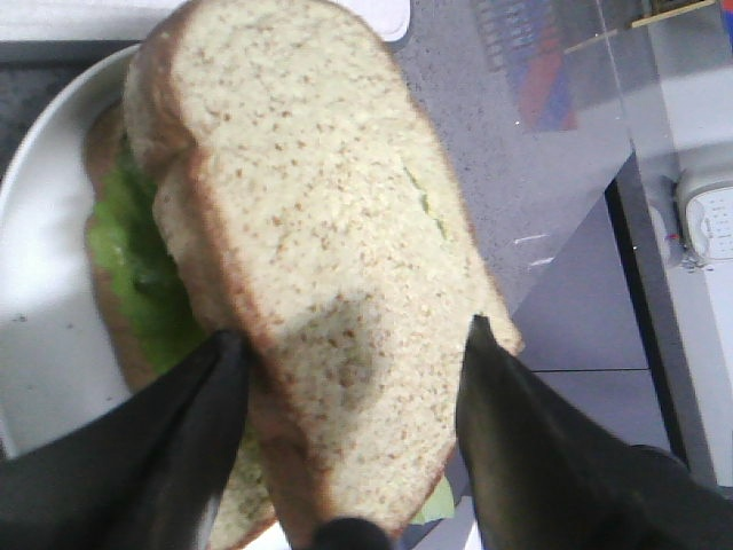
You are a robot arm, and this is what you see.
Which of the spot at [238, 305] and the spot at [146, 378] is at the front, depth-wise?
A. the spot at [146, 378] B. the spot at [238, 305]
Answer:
B.
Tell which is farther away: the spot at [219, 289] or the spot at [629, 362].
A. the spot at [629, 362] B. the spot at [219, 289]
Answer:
A.
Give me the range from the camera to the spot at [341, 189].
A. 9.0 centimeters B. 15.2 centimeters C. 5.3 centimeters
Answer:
B.
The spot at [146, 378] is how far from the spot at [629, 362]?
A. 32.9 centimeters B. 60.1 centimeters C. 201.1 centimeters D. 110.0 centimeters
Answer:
D.
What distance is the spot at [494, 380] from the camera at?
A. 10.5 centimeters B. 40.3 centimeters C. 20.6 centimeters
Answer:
A.
